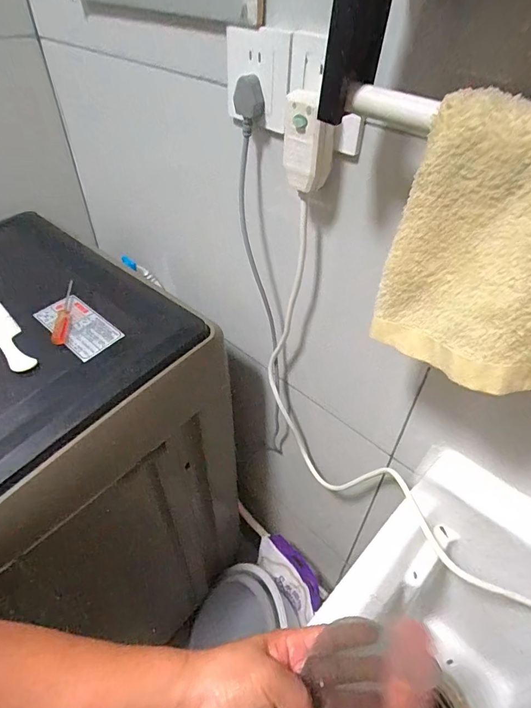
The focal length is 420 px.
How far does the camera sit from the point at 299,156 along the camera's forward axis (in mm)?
396

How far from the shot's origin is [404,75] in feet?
1.13

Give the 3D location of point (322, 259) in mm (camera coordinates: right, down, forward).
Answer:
(68, -114, 501)

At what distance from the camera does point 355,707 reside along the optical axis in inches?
13.08

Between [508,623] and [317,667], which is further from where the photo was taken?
[508,623]

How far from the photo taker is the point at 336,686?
33.6 cm

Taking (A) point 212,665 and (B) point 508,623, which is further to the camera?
(B) point 508,623

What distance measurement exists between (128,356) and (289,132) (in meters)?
0.32

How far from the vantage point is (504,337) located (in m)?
0.27

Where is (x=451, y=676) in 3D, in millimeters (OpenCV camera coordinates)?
(267, 463, 598)

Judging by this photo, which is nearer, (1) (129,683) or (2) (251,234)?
(1) (129,683)

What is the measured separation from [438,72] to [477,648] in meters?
0.70

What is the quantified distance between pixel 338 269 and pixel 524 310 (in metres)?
0.27

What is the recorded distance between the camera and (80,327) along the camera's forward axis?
550 millimetres

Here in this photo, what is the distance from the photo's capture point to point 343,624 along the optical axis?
1.150ft

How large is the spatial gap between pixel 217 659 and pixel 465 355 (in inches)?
11.54

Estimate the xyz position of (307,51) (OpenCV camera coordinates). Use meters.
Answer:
(0.038, -0.273, 0.375)

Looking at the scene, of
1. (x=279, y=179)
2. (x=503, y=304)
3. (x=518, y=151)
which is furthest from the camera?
(x=279, y=179)

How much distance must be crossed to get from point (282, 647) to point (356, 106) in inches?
16.59

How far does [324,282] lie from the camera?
1.715 feet

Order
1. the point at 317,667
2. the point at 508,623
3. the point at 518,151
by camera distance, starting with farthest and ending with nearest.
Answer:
1. the point at 508,623
2. the point at 317,667
3. the point at 518,151

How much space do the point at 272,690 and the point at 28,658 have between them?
16.9 centimetres

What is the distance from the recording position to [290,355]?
0.63 m
